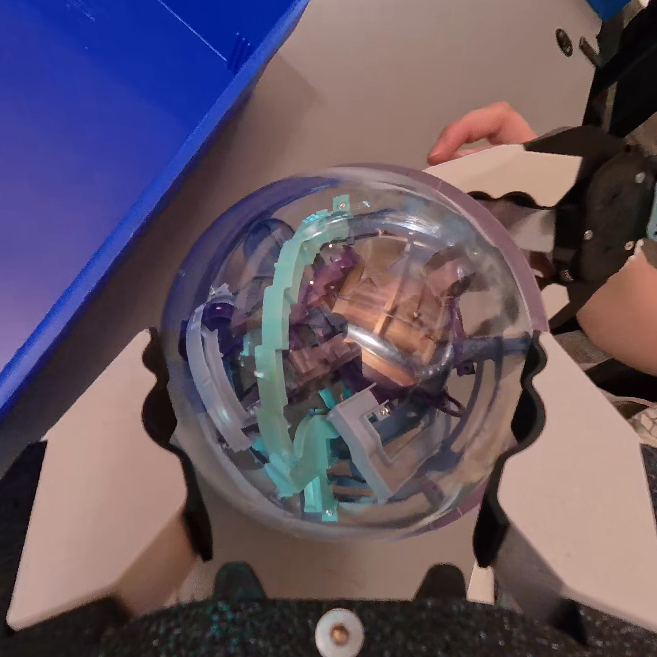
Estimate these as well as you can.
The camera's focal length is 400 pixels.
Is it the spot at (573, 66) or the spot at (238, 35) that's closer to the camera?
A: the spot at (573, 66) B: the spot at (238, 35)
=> B
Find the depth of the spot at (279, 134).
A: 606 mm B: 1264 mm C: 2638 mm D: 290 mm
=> D
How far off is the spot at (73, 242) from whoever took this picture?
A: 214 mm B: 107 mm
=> A
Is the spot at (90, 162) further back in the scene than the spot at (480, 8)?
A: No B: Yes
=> A
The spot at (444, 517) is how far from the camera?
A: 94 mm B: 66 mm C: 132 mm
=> C
